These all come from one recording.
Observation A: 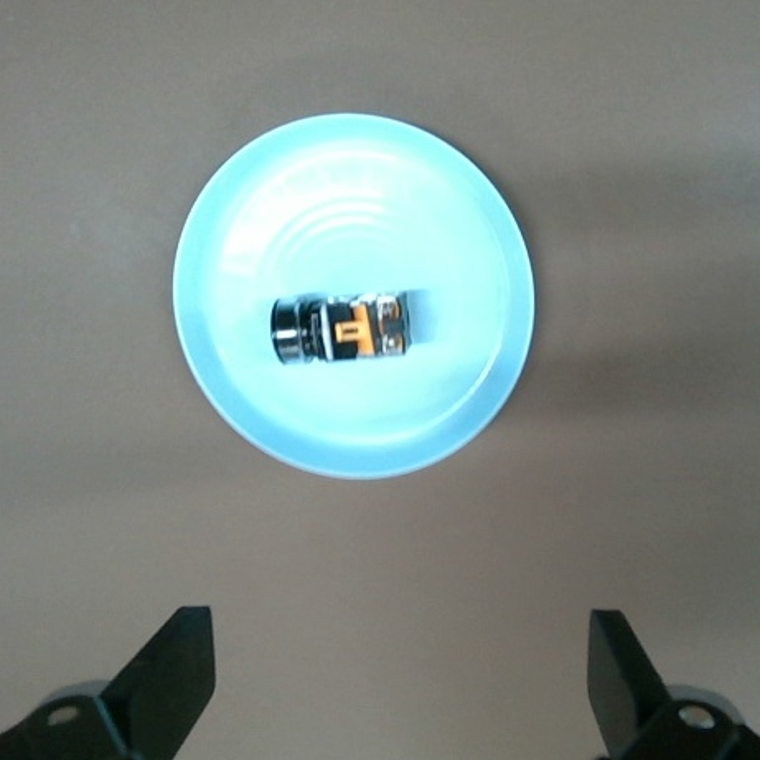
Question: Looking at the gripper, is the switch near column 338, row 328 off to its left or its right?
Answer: To center on the switch near column 338, row 328, the arm must translate left.

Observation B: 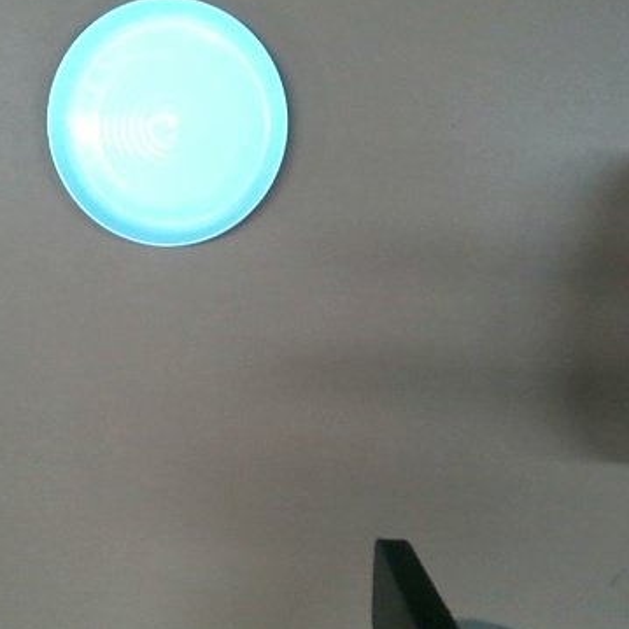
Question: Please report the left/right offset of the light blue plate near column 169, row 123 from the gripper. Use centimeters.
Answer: The off-center distance of the light blue plate near column 169, row 123 from the gripper centerline is 2.7 centimeters to the left.

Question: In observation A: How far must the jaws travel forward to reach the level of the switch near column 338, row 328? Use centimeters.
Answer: The forward offset of the switch near column 338, row 328 from the gripper's fingertips along the gripper's pointing direction is 15.3 centimeters.

